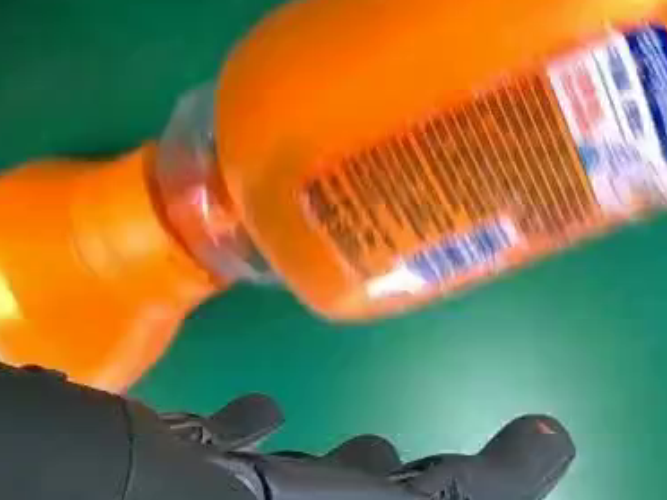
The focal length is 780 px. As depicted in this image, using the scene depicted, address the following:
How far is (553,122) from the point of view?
170mm

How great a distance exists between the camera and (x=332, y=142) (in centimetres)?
17.8

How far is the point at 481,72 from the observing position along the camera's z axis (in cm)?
16.7

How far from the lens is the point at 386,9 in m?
0.175

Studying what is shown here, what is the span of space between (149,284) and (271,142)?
79 mm

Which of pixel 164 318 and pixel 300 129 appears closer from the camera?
pixel 300 129

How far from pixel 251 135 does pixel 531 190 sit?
0.067m

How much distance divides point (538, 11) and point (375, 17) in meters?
0.036

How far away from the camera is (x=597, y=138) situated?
0.565ft

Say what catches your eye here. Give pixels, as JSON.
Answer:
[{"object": "labelled bottle", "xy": [615, 120]}]

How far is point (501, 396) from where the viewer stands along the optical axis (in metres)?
0.359

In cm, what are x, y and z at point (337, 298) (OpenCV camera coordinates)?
(0.1, 1.3, 20.0)

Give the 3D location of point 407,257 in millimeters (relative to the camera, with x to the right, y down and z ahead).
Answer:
(19, 2, 192)

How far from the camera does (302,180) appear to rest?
18.2cm

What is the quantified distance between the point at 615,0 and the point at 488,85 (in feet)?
0.101

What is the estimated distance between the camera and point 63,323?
0.243 meters
